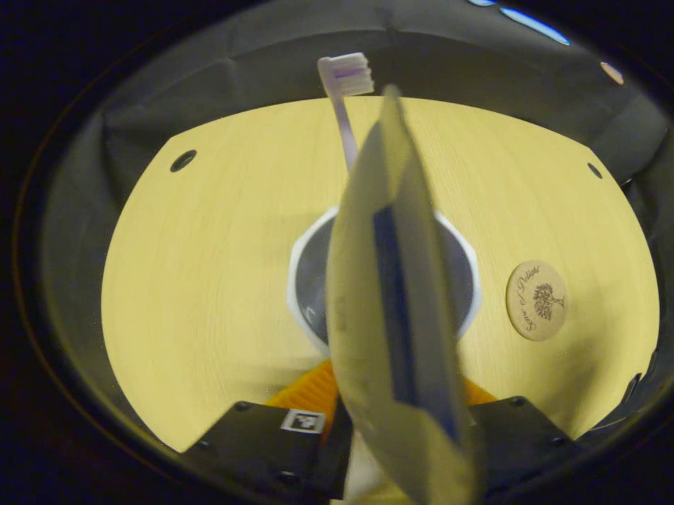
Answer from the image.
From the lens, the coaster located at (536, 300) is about 0.171 metres away.
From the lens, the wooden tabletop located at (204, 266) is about 0.230 metres away.
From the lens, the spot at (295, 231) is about 0.231 metres away.
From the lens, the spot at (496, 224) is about 0.213 metres away.
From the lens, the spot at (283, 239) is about 0.229 metres away.
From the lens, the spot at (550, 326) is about 0.156 metres away.
